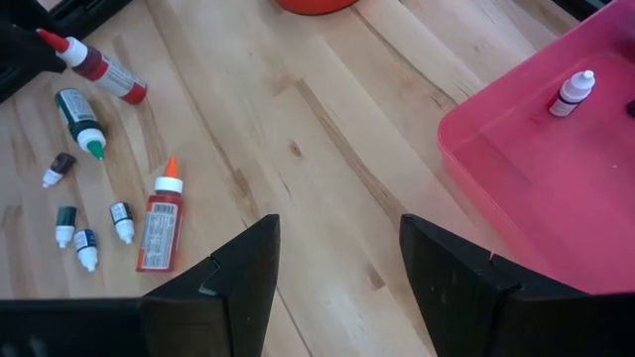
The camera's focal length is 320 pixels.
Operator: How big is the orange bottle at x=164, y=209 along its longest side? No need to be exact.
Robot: A ruler laid along the orange bottle at x=164, y=209 would read about 12 cm.
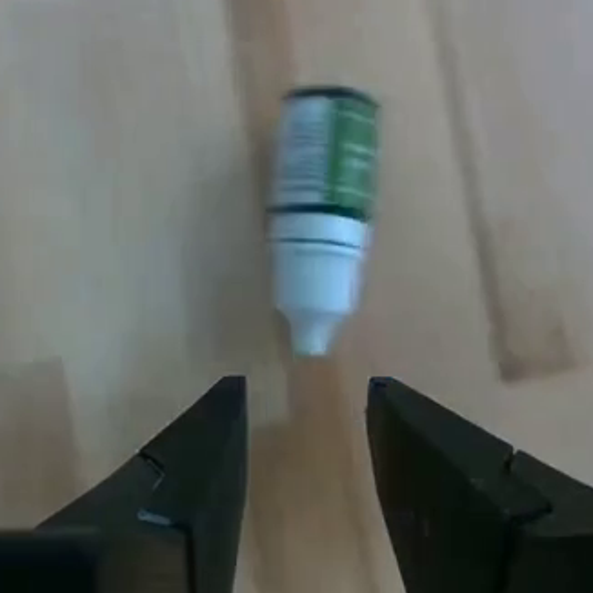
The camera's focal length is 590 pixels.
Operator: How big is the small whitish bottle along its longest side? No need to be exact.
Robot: A ruler laid along the small whitish bottle would read about 5 cm.
